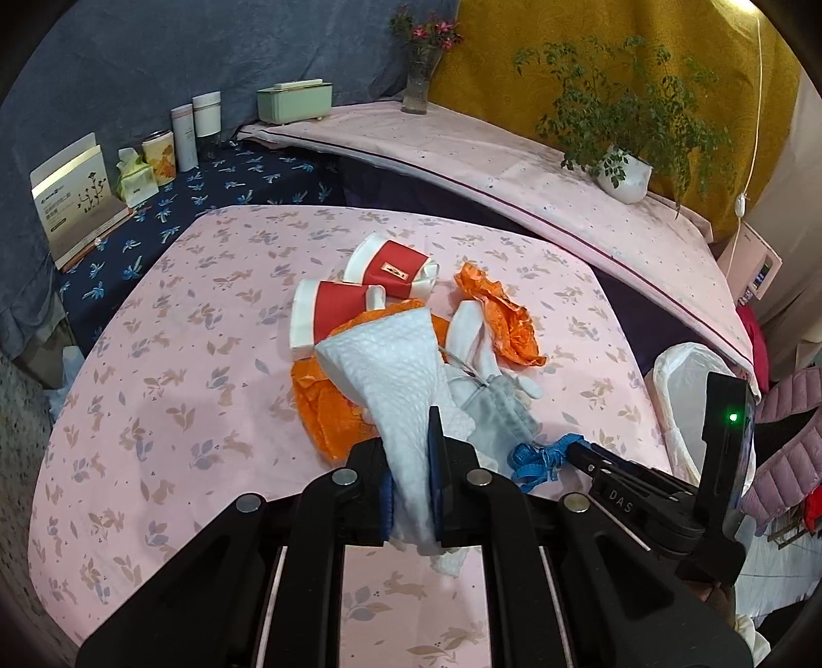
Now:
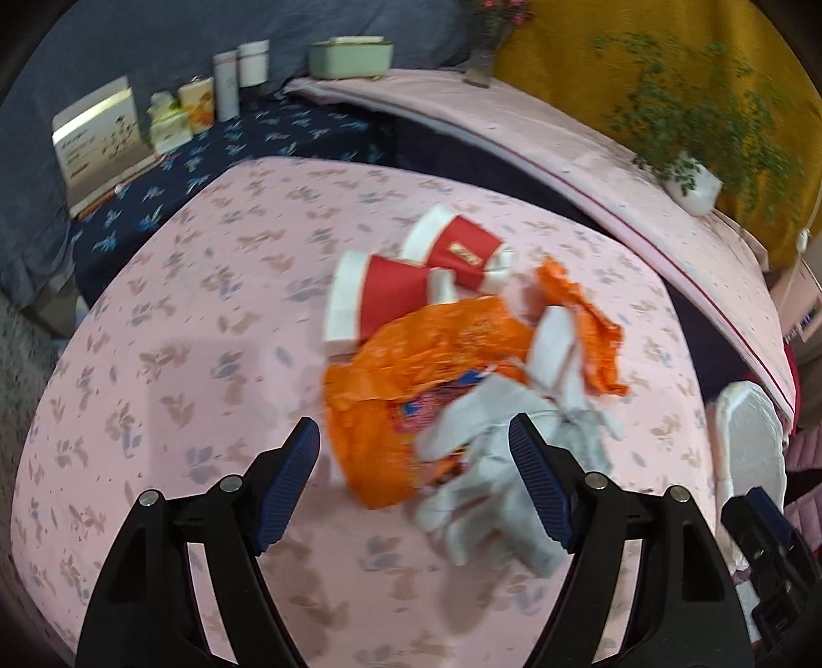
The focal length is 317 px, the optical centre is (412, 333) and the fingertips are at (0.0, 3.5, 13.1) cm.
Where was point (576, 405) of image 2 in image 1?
[491, 373]
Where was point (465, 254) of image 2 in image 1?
[396, 271]
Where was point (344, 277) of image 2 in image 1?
[300, 300]
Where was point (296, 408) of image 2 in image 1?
[274, 402]
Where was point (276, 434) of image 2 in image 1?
[261, 423]
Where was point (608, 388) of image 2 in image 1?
[524, 360]
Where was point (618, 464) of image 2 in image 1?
[544, 423]
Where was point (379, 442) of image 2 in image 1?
[336, 413]
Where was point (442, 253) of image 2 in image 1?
[377, 272]
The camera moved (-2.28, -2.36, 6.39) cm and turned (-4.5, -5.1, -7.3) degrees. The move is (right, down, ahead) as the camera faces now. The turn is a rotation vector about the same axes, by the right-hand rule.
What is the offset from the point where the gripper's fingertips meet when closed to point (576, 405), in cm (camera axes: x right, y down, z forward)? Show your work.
Match in image 1: (491, 373)
Lens distortion: too large to triangulate
Depth: about 18.0 cm
Right of the camera: about 10.5 cm
Down from the camera: about 4.6 cm
From the fingertips = (right, down, depth) - fingertips = (10.5, 4.6, 18.0) - (0.0, 3.5, 13.1) = (10.5, 1.1, 4.9) cm
Between the fingers? no
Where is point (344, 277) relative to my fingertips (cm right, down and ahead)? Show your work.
Match in image 1: (300, 300)
Lens distortion: too large to triangulate
Depth: about 21.7 cm
Right of the camera: about -4.8 cm
Down from the camera: about -4.0 cm
From the fingertips = (right, down, depth) - fingertips = (-4.8, -4.0, 21.7) - (0.0, 3.5, 13.1) = (-4.8, -7.5, 8.6) cm
Between the fingers? no
